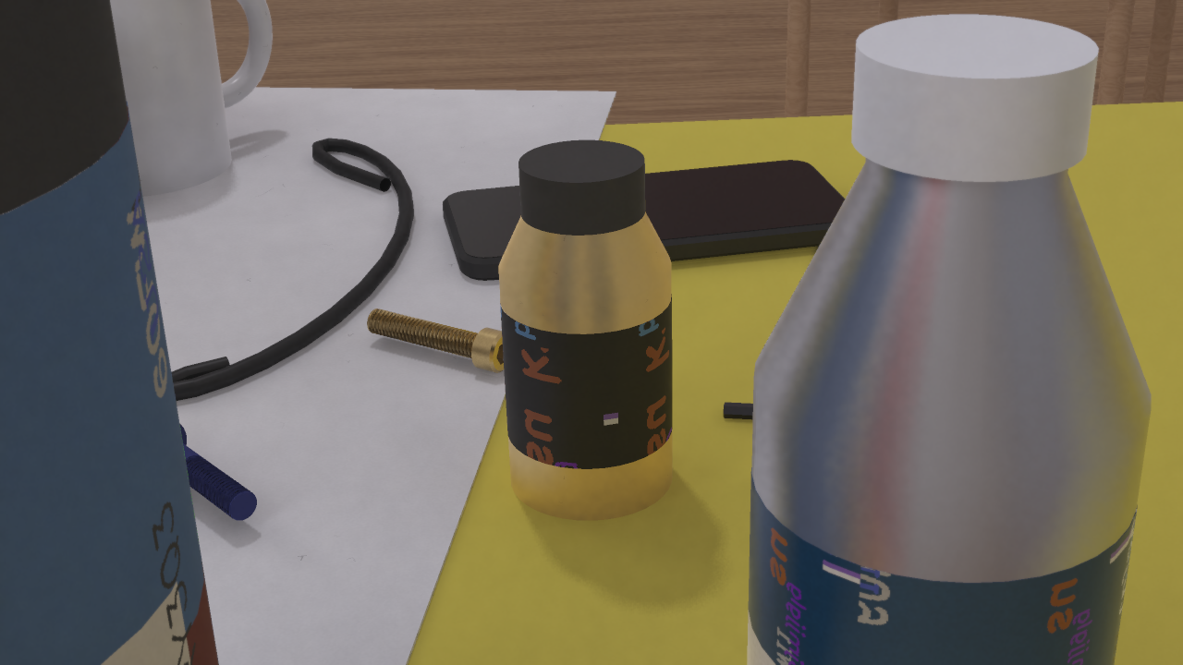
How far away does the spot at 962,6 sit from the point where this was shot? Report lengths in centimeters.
339.7 cm
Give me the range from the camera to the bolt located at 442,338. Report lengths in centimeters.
46.5 cm
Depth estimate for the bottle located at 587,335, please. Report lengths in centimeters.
36.7 cm
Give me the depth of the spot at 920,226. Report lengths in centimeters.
19.6 cm
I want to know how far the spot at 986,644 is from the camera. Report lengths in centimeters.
20.6 cm
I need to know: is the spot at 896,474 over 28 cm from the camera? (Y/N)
N
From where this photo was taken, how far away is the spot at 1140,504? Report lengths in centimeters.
38.9 cm
